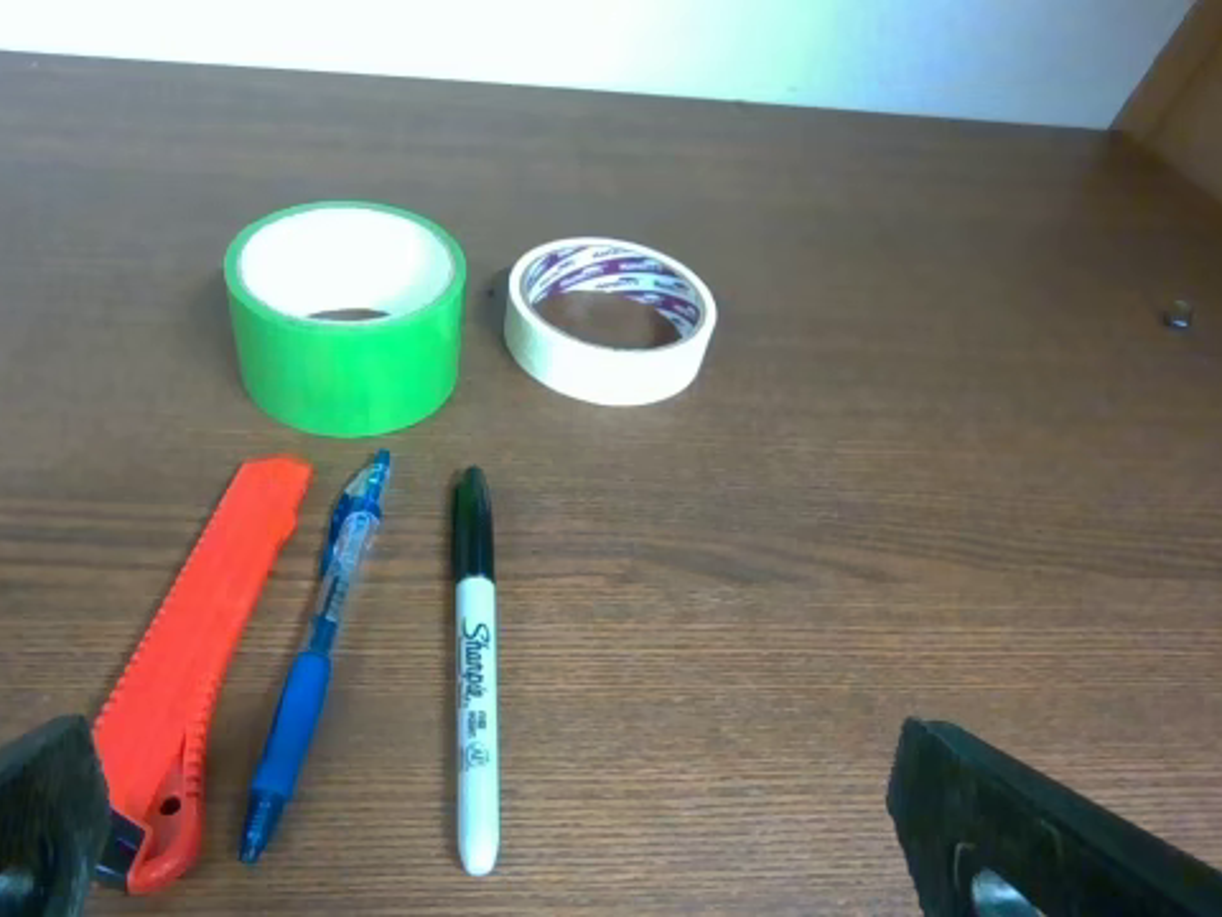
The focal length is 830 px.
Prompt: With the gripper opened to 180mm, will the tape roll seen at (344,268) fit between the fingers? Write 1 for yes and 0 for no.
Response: 1

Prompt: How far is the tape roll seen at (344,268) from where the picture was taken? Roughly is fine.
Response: 0.36m

